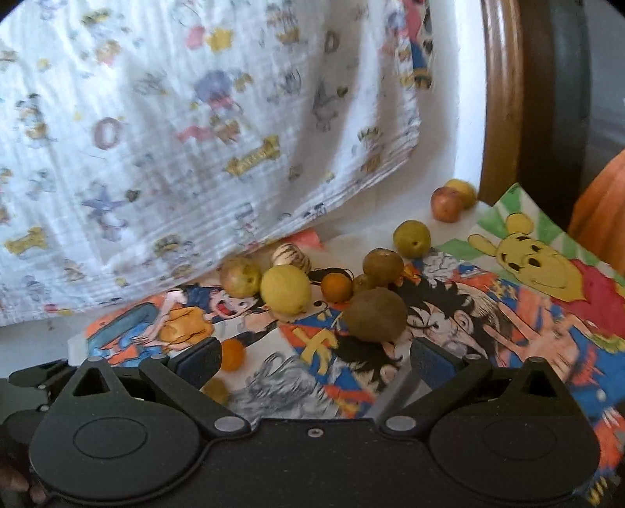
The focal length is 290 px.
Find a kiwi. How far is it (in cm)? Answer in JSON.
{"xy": [376, 314], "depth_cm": 27.5}
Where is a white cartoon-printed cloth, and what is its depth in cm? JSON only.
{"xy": [170, 136], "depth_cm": 25.5}
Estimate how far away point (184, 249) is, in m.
0.327
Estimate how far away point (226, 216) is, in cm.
33.4
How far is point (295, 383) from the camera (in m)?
0.257
